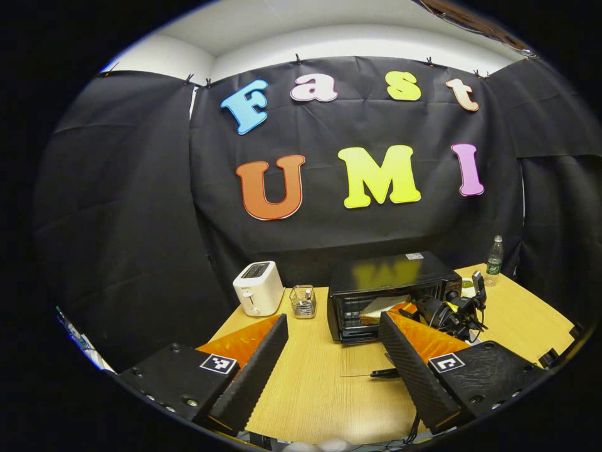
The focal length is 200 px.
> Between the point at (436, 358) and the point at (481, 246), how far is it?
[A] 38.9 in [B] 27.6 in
A
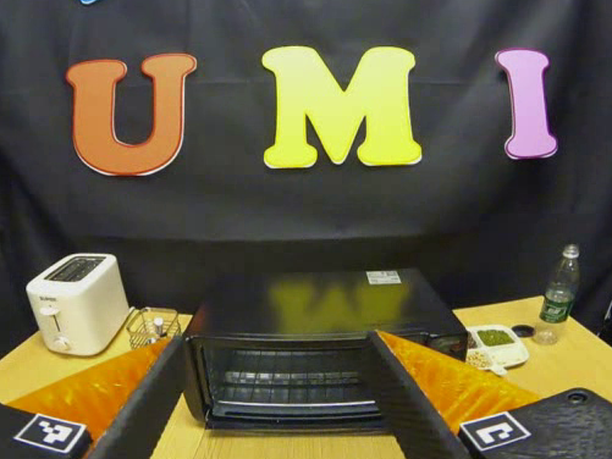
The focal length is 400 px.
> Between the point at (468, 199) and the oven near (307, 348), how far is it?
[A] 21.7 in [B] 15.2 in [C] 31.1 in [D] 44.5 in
A
